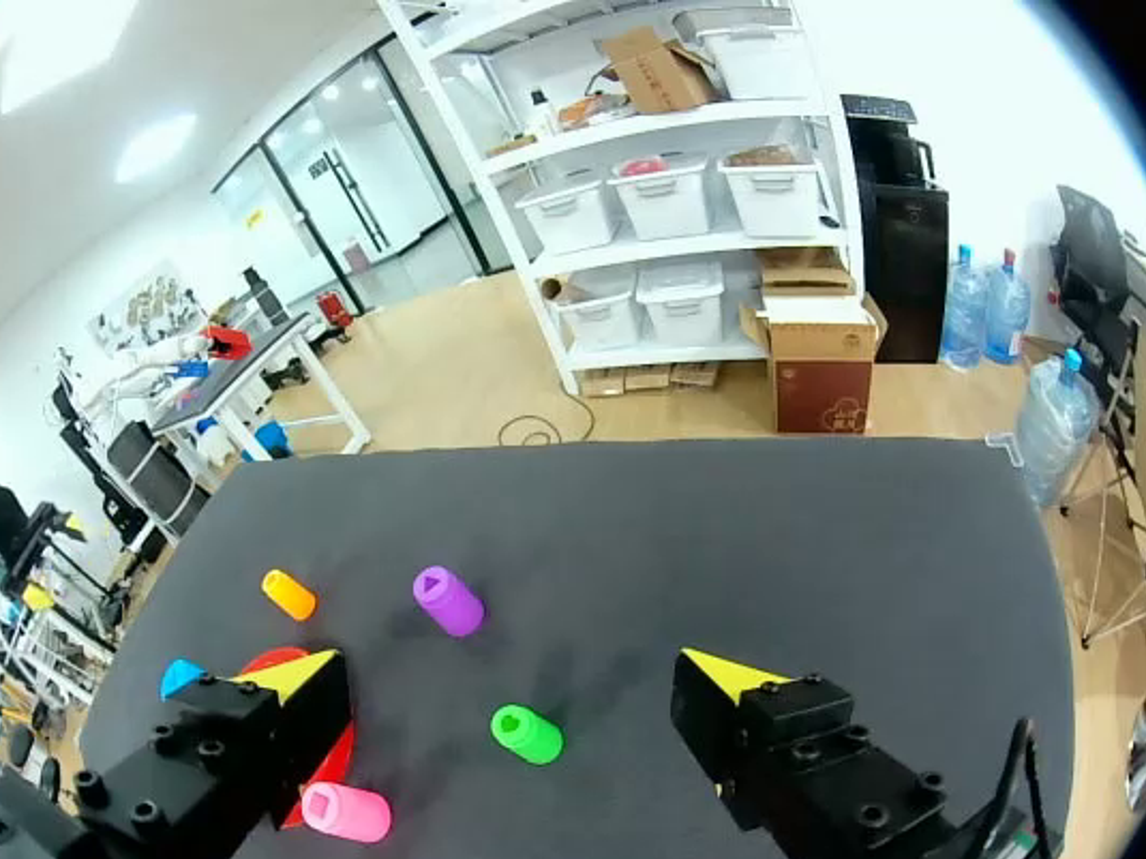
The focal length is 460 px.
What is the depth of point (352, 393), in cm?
265.8
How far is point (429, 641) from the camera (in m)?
0.35
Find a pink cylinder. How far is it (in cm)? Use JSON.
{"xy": [358, 815], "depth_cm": 22.7}
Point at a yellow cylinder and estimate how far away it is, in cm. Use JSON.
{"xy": [281, 588], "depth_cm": 40.0}
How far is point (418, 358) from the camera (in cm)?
262.1
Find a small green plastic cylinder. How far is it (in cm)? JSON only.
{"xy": [519, 729], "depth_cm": 22.5}
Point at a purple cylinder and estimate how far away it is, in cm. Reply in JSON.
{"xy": [438, 590], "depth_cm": 31.5}
